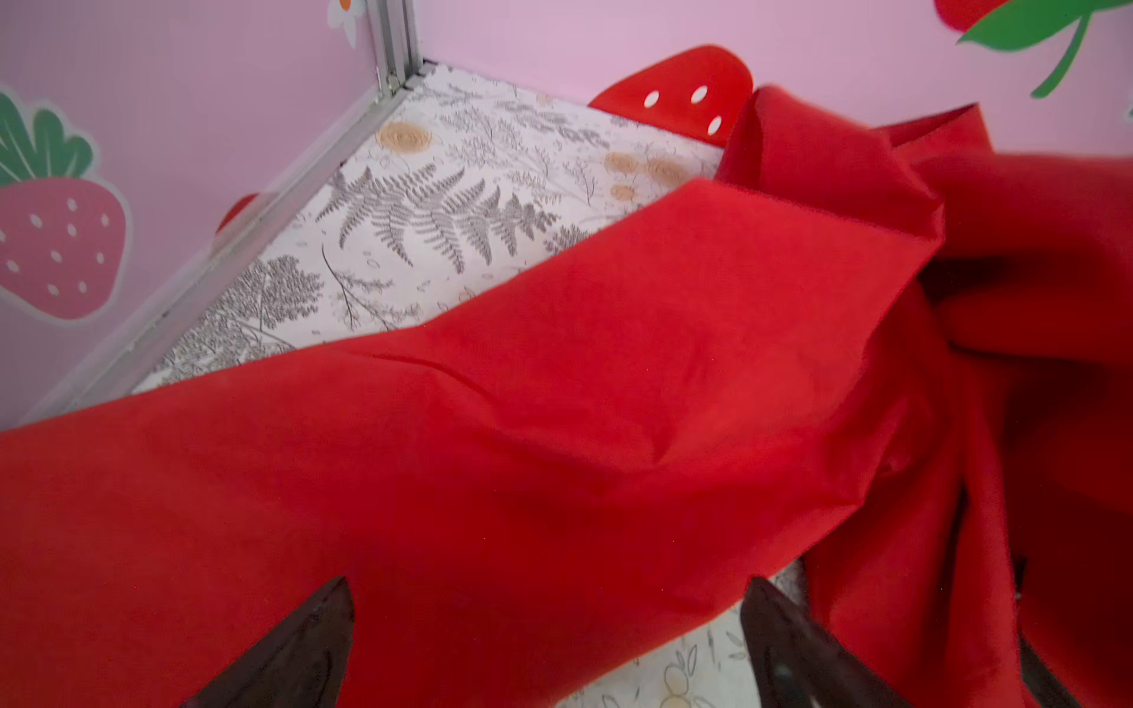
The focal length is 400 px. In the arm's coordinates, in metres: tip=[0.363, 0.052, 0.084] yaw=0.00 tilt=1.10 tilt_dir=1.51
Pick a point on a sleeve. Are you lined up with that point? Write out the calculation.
Sleeve: pixel (491, 459)
Going straight down, the gripper lands at: (536, 613)
Offset right in the picture: about -0.021 m
Offset up in the picture: about 0.051 m
Picture right, in the arm's axes = (cos(yaw), sin(yaw)) = (cos(0.00), sin(0.00)) = (1.000, 0.000)
Picture up, in the arm's axes = (-sin(yaw), cos(yaw)) = (0.000, 1.000)
Move = offset right * picture right + offset up * picture up = -0.021 * (1.000, 0.000) + 0.051 * (0.000, 1.000) = (-0.021, 0.051) m
Goal = tip + move = (0.363, 0.052) + (-0.021, 0.051) = (0.342, 0.103) m
Distance to move = sqrt((-0.021)^2 + 0.051^2) = 0.055 m
Lined up (within 0.02 m)? 0.055 >= 0.02, so no
